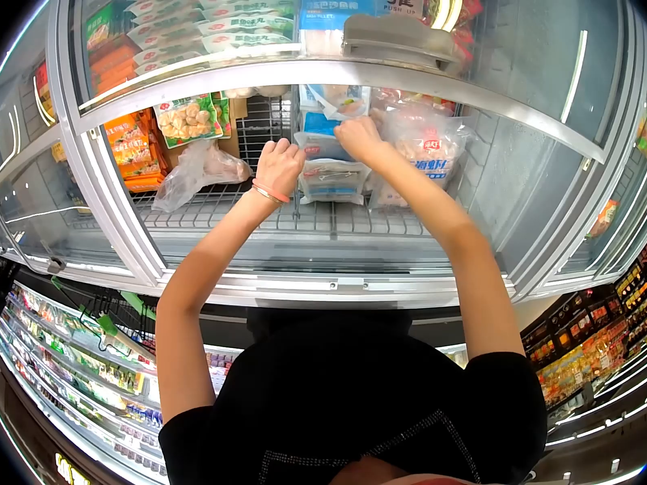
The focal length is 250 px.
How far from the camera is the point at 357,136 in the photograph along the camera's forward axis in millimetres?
389

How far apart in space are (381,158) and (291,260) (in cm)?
32.5

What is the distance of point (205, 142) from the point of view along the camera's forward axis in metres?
0.574

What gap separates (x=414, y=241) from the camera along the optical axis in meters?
0.584

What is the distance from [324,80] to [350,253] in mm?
448

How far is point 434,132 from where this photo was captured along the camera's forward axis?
1.484 ft

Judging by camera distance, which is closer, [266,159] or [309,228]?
[266,159]

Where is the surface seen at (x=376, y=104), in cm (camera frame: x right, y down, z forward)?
(11.6, -31.2, 49.1)

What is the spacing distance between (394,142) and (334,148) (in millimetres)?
128

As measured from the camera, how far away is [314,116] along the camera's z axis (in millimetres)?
505

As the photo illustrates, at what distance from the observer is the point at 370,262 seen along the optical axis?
0.596 meters

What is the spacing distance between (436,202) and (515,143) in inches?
9.76

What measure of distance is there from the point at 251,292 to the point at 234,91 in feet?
1.505

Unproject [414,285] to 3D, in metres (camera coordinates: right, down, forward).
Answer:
(0.149, 0.071, 0.384)

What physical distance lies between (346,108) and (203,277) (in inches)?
16.27

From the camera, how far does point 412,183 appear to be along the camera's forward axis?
0.327 meters

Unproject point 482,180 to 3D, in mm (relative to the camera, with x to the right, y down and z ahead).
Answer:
(345, -136, 453)

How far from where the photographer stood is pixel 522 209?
1.107 feet

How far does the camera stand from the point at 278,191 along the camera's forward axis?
374 millimetres
